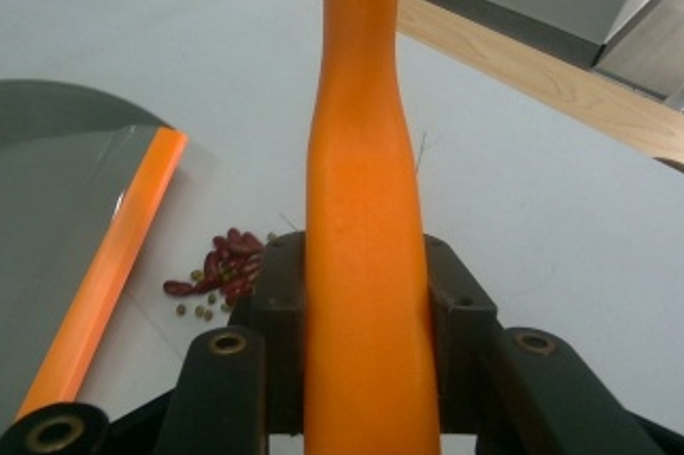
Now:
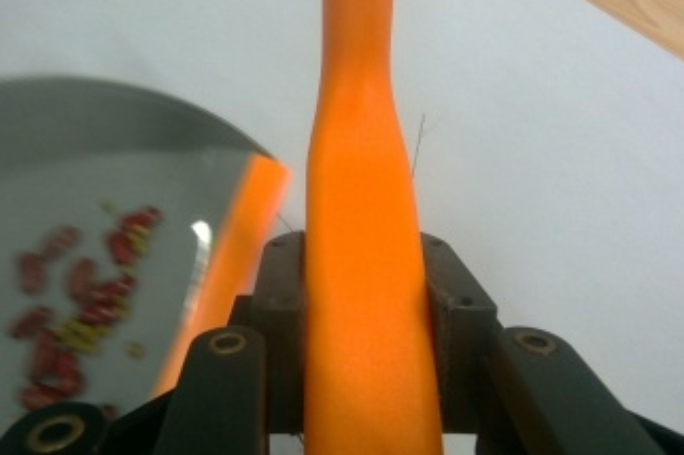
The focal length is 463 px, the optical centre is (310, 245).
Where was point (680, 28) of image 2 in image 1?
[503, 60]
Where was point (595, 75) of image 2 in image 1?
[427, 93]
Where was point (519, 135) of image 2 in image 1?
hidden
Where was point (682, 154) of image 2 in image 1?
[487, 137]
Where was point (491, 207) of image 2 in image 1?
hidden
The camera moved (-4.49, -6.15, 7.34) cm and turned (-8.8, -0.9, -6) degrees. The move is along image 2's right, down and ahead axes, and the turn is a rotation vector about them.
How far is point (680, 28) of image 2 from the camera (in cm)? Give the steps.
Same point in image 1: (503, 60)
Lens distortion: small
Without the rotation = (503, 60) rotated by (8.8, 0.9, 6) degrees = (550, -6)
Disparity in x = 550 - 680 = -130 px
Pixels from centre = 550 - 310 = 240 px
Depth = (focal length * move right - pixels from centre * move ahead) / disparity = (463 * (-4.49) - 240 * 7.34) / (-130) = (-2078.87 - 1761.6) / (-130) = -3840.47 / (-130) = 29.5 cm
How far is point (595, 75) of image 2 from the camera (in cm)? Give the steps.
Same point in image 1: (427, 93)
Lens distortion: small
Without the rotation = (427, 93) rotated by (8.8, 0.9, 6) degrees = (463, 23)
Disparity in x = 463 - 595 = -132 px
Pixels from centre = 463 - 310 = 153 px
Depth = (focal length * move right - pixels from centre * move ahead) / disparity = (463 * (-4.49) - 153 * 7.34) / (-132) = (-2078.87 - 1123.02) / (-132) = -3201.89 / (-132) = 24.3 cm
